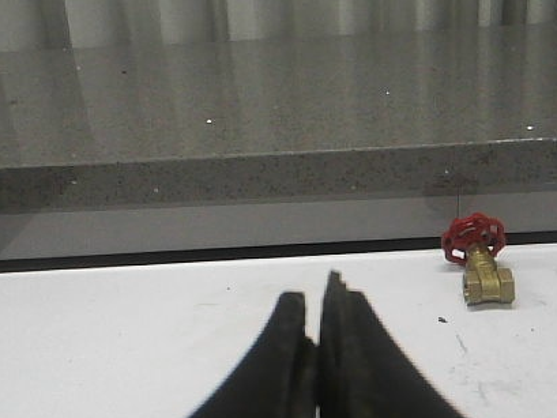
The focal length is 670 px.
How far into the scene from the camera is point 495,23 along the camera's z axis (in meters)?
1.07

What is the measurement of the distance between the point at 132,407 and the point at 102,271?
0.20 metres

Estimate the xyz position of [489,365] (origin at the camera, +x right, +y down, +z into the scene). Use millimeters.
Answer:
(135, 100, 423)

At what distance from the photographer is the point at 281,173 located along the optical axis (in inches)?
22.20

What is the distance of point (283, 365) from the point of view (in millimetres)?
94

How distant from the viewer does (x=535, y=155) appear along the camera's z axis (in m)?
0.54

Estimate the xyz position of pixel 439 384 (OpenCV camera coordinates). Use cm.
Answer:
(9.9, 10.8, 41.0)

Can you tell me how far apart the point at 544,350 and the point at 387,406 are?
393 millimetres

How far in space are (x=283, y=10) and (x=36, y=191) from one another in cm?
63.2

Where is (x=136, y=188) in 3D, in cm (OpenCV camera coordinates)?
(-12.0, -1.8, 57.8)

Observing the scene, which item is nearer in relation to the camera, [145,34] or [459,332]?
[459,332]

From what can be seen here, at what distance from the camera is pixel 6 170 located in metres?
0.58

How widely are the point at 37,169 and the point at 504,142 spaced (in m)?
0.39

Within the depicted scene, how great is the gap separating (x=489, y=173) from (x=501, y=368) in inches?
7.46

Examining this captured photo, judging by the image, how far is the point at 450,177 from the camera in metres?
0.56

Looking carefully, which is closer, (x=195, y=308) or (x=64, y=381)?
(x=64, y=381)

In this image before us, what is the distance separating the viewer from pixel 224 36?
1.13 meters

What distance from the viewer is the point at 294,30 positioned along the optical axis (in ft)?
3.64

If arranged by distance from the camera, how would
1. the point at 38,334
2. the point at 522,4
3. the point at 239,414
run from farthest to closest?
the point at 522,4, the point at 38,334, the point at 239,414

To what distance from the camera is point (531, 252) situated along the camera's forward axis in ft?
1.82

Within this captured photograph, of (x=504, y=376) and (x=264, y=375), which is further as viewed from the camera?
(x=504, y=376)

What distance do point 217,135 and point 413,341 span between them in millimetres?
269

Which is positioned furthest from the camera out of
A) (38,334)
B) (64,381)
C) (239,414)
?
(38,334)
